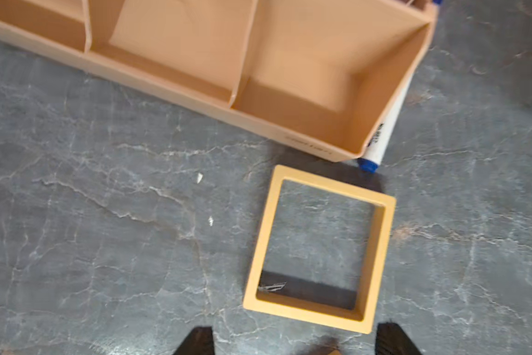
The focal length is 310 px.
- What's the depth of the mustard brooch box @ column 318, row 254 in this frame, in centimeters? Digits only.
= 22.9
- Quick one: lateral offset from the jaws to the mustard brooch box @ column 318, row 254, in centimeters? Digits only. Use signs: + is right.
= +1.7
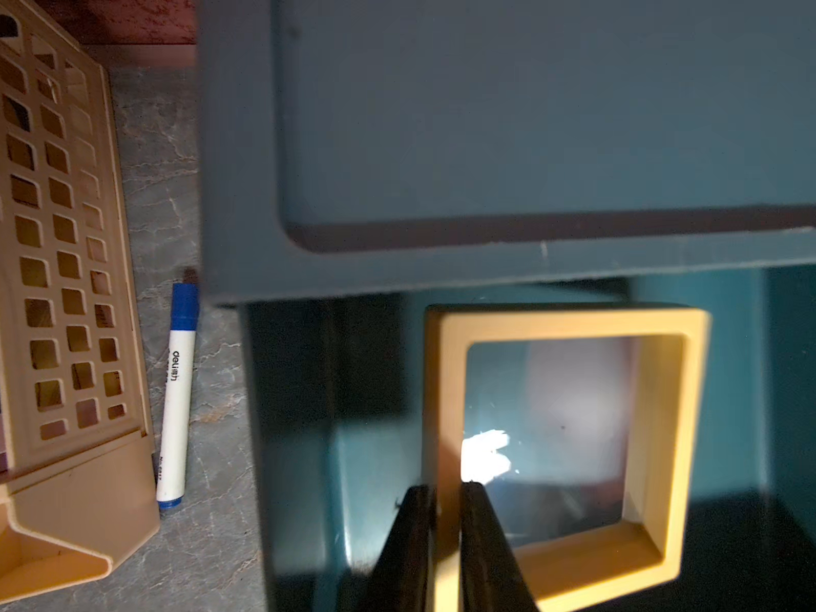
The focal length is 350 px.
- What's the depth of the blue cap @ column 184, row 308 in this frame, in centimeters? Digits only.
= 24.3
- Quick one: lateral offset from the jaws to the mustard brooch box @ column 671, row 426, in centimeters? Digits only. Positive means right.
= +7.5
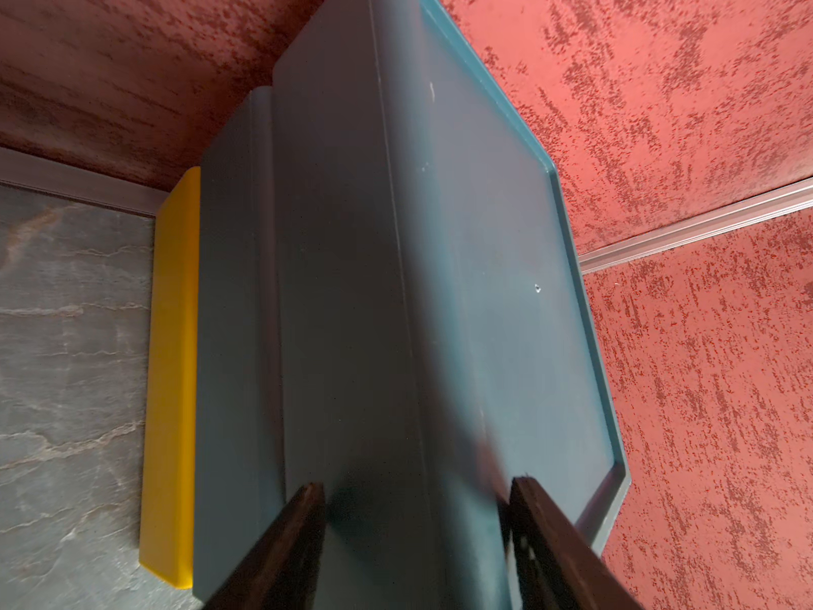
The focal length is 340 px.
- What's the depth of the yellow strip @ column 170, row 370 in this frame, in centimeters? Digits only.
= 18.4
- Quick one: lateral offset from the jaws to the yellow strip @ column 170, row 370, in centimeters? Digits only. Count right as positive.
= -13.3
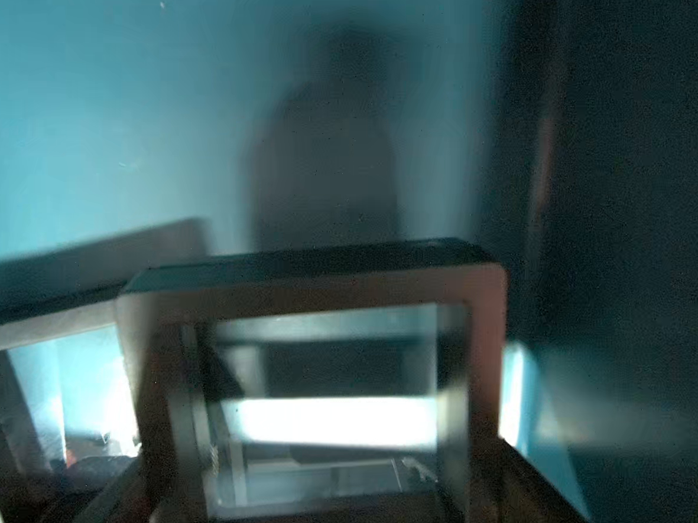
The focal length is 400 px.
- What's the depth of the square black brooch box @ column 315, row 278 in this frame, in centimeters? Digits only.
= 7.6
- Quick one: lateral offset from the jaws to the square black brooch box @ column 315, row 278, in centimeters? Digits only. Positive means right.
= -0.2
